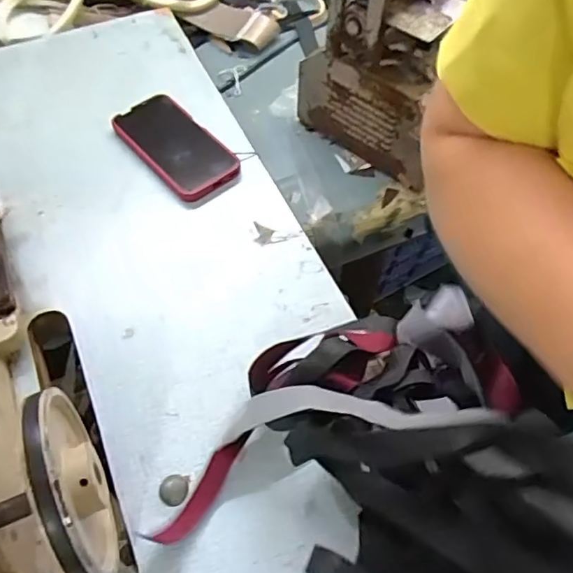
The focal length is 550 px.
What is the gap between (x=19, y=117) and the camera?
688 mm

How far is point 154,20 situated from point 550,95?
0.70 m

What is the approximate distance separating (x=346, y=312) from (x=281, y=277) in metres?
0.07

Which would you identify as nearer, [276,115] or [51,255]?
[51,255]

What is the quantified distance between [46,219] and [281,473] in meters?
0.37

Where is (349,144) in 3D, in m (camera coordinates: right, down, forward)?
(0.082, -0.186, 0.725)

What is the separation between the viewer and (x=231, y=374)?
0.50m

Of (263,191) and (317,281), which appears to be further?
(263,191)

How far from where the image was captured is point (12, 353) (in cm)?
49.8

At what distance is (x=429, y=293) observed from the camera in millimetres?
1447

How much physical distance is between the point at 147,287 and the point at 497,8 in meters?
0.41

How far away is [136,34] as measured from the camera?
2.533 feet

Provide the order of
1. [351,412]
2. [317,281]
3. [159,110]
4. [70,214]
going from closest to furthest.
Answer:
[351,412], [317,281], [70,214], [159,110]

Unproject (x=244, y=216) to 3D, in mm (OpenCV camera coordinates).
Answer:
(-45, -74, 590)

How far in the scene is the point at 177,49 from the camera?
29.60 inches

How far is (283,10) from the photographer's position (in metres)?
0.91

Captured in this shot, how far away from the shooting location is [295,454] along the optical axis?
0.40 metres

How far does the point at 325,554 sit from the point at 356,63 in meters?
0.51

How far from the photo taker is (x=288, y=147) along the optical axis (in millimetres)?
745

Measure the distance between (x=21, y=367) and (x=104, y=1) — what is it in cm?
62.6

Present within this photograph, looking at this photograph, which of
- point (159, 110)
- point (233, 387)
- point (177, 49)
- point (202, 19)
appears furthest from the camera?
point (202, 19)

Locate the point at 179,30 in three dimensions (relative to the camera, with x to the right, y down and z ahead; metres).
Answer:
(-0.154, -0.370, 0.785)

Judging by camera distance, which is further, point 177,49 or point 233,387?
point 177,49
